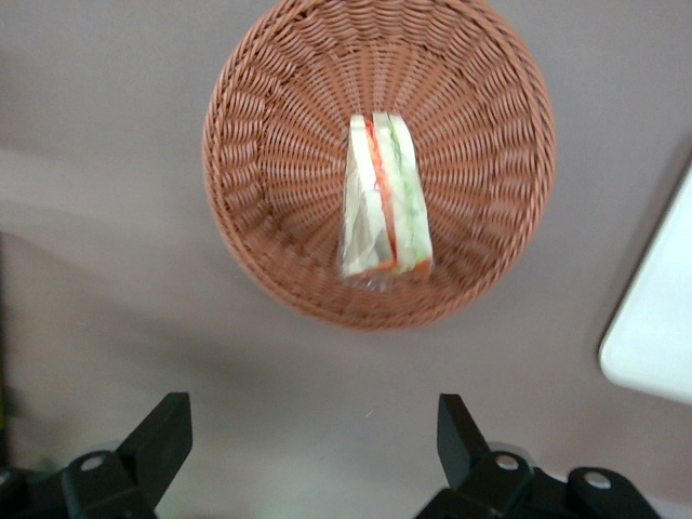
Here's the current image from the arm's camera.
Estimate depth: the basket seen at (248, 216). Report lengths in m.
0.391 m
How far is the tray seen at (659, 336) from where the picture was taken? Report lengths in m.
0.425 m
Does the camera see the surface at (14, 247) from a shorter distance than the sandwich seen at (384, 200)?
no
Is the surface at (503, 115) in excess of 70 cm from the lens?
no
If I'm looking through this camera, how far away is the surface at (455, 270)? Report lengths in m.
0.397 m
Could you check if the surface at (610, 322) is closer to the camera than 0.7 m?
yes
